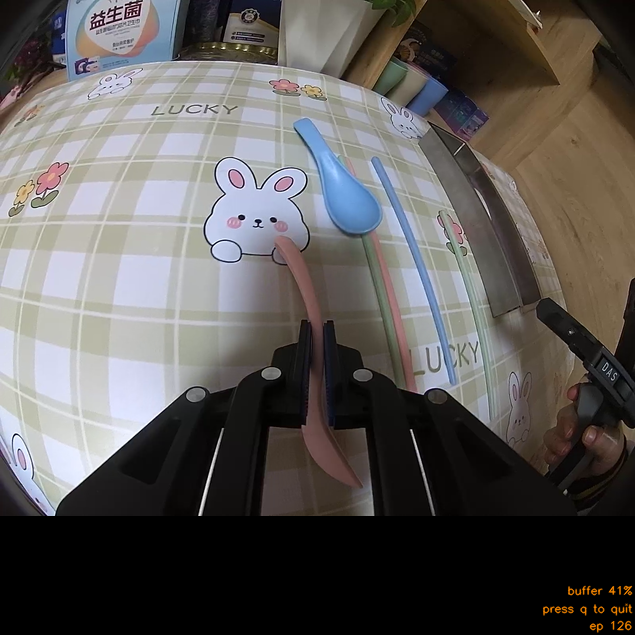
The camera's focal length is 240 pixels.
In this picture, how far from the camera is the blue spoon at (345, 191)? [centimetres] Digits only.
17.9
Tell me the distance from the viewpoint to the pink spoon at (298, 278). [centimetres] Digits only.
14.6
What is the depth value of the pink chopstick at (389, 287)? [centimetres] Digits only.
16.6
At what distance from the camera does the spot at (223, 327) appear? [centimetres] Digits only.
12.2
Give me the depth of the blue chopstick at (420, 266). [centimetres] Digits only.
18.9
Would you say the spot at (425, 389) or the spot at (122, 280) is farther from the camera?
spot at (425, 389)
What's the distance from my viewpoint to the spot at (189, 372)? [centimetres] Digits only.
10.4
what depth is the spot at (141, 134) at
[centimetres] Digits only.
15.7
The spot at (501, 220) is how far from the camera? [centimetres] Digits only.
26.5
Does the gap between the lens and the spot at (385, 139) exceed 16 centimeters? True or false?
true
